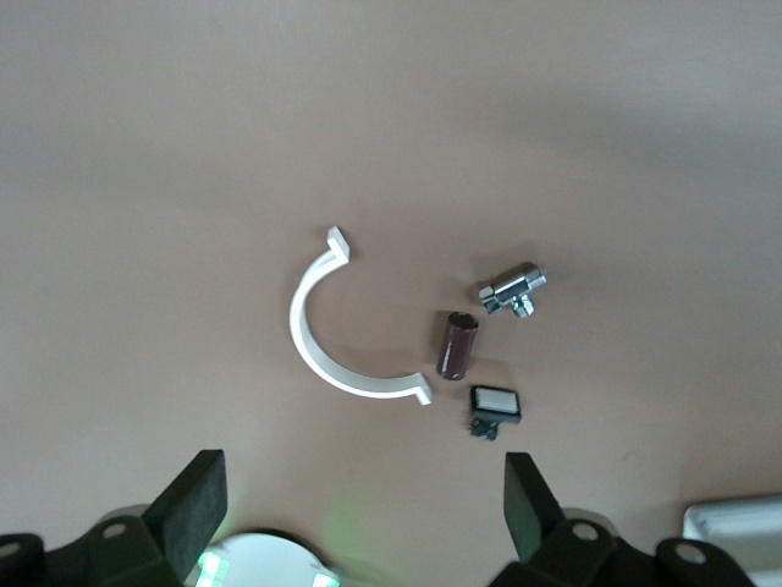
Q: Gripper fingertips to the chrome fitting at (513, 289), straight line: more than 20cm? Yes or no?
A: Yes
Q: The brown cylinder at (458, 344) left of gripper? Yes or no?
A: No
Q: Moving 12cm along the pointing direction, do the gripper's fingertips overshoot the brown cylinder at (458, 344)? Yes or no?
A: No
